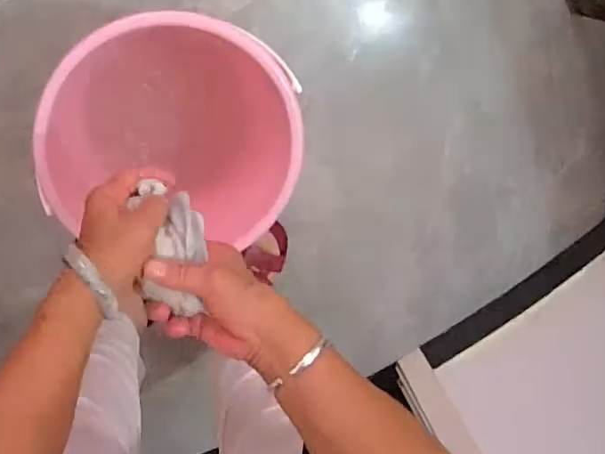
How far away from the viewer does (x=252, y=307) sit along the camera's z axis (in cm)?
41.5

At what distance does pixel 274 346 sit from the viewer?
0.416m

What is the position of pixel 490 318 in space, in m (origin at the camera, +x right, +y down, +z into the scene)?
(0.421, 0.200, 1.155)

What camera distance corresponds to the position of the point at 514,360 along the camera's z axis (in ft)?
3.168

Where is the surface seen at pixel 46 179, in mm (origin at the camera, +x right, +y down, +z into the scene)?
(-283, -52, 563)

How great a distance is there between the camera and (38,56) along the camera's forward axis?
75.4 centimetres

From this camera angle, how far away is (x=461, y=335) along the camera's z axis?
1.151 m

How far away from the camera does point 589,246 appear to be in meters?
1.138

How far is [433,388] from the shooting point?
3.401ft

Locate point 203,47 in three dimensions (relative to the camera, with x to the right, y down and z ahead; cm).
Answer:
(-13.3, -25.1, 73.1)

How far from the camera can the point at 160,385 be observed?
1.143 metres

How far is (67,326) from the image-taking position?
0.359 m
